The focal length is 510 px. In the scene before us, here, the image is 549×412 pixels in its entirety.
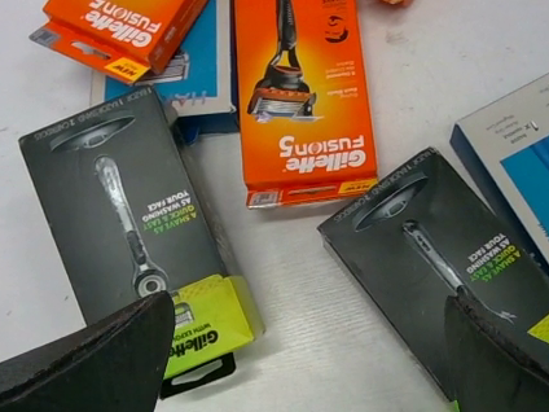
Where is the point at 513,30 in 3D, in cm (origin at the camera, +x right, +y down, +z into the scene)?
(19.8, -14.5, 41.2)

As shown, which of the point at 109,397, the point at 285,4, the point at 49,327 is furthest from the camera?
the point at 285,4

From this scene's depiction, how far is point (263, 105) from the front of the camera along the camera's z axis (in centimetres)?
40.0

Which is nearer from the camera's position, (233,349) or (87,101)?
(233,349)

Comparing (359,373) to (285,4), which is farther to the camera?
(285,4)

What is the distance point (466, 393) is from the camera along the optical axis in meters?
0.119

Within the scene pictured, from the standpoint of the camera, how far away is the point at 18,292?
41.3cm

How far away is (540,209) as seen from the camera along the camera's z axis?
1.079ft

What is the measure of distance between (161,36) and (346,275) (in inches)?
8.74

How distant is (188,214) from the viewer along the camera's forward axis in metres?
0.332

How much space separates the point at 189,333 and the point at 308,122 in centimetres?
17.7

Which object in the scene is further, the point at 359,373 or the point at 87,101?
the point at 87,101

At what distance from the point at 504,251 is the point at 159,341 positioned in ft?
0.792

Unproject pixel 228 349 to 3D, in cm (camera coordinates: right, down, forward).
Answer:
(-2.9, 9.0, 31.9)

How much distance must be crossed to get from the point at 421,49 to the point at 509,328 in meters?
0.357

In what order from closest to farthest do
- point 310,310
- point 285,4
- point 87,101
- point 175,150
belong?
point 175,150 → point 310,310 → point 285,4 → point 87,101

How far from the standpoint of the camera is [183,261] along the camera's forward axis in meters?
0.329

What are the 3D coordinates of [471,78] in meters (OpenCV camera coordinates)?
(0.160, -0.103, 0.405)

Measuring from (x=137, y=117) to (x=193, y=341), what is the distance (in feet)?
0.487

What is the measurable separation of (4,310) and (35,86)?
19.4 cm

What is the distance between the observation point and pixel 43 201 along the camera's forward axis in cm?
34.4

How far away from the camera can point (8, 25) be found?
0.497 meters

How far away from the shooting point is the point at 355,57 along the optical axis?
1.315 feet
